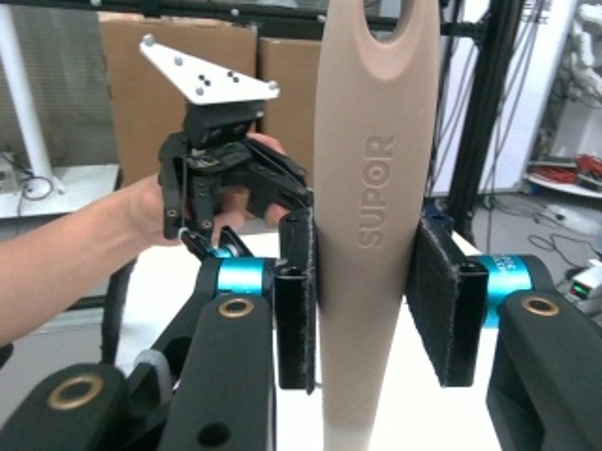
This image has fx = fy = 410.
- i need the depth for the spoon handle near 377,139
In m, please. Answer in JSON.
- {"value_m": 0.08}
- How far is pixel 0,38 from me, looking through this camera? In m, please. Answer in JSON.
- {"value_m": 2.05}
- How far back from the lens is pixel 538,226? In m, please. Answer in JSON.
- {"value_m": 2.29}
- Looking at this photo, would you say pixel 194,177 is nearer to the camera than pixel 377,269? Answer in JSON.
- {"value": false}
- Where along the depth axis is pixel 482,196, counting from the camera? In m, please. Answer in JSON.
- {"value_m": 2.55}
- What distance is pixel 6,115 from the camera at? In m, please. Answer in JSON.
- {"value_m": 2.45}
